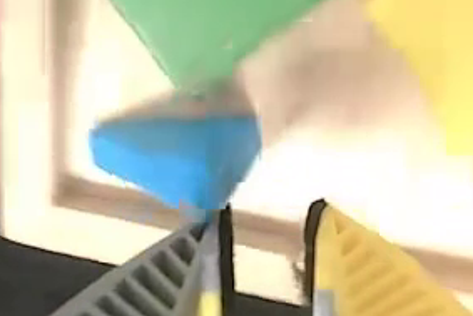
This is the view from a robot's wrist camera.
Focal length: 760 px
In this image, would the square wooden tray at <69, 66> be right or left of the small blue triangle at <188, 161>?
Left

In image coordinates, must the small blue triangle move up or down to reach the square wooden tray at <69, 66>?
Up

